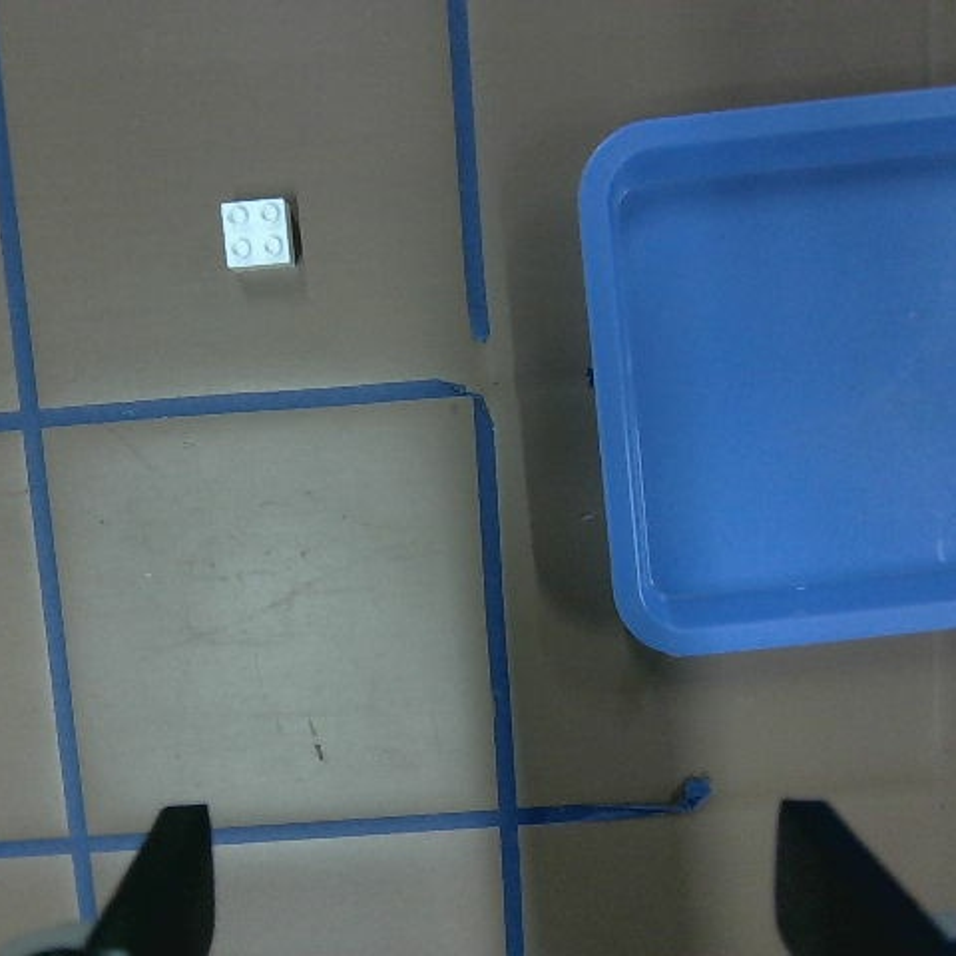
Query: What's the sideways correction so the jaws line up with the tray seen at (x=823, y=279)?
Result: 0.193 metres right
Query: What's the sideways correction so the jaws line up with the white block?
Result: 0.099 metres left
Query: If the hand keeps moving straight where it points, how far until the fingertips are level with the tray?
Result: 0.333 metres
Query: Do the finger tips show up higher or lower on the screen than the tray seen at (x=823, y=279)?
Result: Lower
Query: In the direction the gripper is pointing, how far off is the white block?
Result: 0.323 metres
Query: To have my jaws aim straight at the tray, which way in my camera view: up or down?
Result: Up
